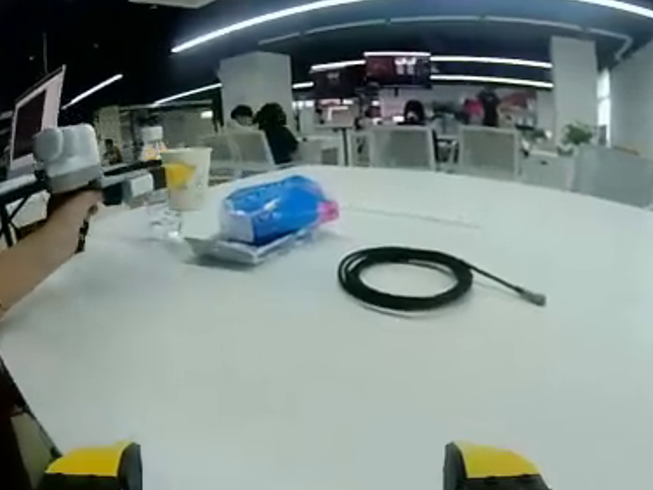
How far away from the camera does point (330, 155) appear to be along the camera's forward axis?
4191 mm

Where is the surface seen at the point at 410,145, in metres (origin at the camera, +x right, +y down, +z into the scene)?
(0.638, -0.752, 2.646)

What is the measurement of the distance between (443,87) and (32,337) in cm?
617.4

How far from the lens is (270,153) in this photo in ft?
9.958

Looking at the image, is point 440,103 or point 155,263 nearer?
point 155,263

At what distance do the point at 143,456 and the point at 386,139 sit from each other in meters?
2.861

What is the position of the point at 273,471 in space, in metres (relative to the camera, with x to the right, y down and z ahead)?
(-0.024, 0.111, 0.154)

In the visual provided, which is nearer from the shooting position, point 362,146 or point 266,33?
point 362,146

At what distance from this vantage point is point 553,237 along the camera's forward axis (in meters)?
0.512

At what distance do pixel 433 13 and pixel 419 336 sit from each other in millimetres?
5711

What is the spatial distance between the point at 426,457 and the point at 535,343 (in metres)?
0.151

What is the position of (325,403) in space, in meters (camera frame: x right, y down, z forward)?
(0.001, 0.094, 0.204)

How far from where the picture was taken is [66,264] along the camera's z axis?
1.483 ft

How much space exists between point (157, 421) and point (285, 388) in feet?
0.273

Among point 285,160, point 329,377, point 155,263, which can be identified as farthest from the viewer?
point 285,160

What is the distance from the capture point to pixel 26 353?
0.237 metres

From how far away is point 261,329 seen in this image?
285 millimetres

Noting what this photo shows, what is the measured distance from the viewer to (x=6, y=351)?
23.5cm

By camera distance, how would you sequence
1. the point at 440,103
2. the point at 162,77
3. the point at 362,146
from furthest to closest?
1. the point at 440,103
2. the point at 162,77
3. the point at 362,146

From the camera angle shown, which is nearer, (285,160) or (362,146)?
(285,160)

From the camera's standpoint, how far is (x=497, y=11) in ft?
13.382

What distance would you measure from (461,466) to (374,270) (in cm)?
30.6

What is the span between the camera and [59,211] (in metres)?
0.318
